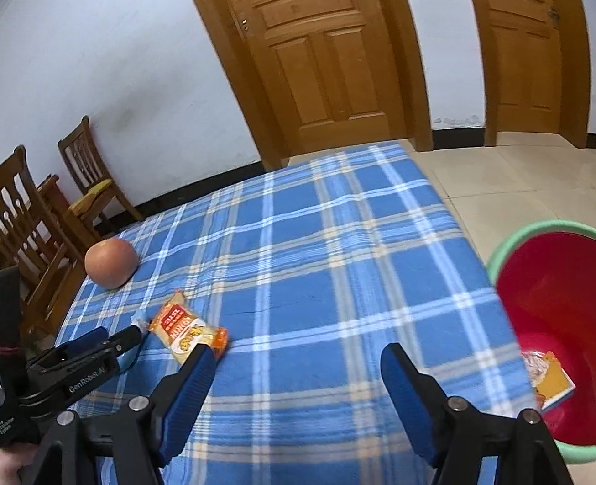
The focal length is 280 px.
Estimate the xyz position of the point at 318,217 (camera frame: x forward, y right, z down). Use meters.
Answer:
(0.289, 0.021, -0.026)

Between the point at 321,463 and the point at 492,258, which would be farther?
the point at 492,258

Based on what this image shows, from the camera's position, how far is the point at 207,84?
126.4cm

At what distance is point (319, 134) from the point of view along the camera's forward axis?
1655 millimetres

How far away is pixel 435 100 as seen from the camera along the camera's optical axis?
48.10 inches

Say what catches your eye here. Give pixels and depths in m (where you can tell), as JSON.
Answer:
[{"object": "packet", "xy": [186, 327], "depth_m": 0.206}, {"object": "wrapper", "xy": [551, 378]}]

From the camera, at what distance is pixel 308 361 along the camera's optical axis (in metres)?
0.178

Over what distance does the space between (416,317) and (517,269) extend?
17.0cm

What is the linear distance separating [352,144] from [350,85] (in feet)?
1.277

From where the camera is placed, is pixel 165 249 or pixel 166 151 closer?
pixel 165 249

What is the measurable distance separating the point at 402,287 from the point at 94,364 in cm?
22.9

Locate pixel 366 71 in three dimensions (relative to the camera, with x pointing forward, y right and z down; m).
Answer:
(1.358, 0.386, -0.988)

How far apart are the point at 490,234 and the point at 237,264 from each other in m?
1.004

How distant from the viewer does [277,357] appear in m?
0.188

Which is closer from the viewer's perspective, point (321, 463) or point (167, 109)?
point (321, 463)

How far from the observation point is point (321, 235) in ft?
0.876

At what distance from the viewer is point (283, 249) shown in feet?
0.889

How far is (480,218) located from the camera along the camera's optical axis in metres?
0.961
